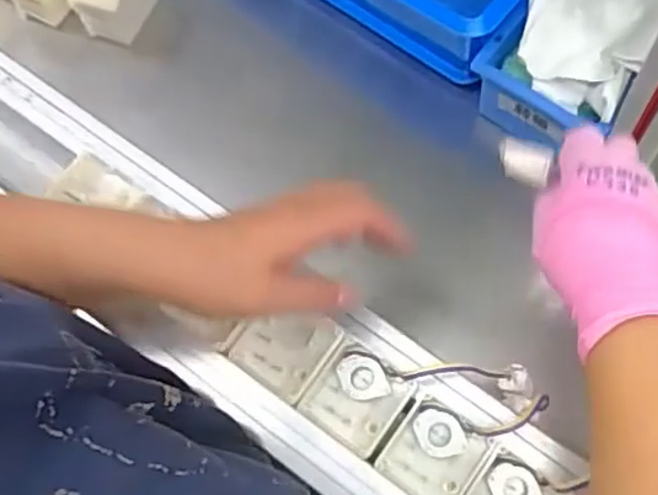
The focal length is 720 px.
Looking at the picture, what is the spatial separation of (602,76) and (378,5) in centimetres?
23.5

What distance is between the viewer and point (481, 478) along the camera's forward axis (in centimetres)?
39.2

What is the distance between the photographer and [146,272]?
0.377m

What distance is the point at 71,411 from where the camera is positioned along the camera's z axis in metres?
0.313

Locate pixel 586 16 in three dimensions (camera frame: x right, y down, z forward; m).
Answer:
(0.201, -0.180, 0.532)

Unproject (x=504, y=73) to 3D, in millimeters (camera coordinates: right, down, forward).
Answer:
(143, -140, 559)

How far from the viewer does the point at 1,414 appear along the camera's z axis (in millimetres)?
292

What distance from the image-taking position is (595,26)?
525mm

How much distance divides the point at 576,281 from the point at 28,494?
254 mm

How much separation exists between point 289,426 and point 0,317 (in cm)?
16.8

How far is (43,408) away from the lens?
0.305 metres

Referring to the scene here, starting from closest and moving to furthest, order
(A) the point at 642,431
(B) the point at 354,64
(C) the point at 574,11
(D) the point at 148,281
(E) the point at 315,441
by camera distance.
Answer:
(A) the point at 642,431
(D) the point at 148,281
(E) the point at 315,441
(C) the point at 574,11
(B) the point at 354,64

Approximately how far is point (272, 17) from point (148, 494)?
1.822ft

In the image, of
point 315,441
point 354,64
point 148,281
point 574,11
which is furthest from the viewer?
point 354,64

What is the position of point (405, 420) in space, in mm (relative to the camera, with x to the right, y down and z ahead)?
(46, 100, 415)

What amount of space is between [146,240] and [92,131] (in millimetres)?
168

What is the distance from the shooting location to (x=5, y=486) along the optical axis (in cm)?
26.9

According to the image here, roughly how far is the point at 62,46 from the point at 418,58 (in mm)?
341

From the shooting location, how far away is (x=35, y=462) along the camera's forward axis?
0.283m

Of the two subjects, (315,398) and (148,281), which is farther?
(315,398)

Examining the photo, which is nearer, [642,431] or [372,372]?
[642,431]

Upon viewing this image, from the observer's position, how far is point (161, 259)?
0.374 meters
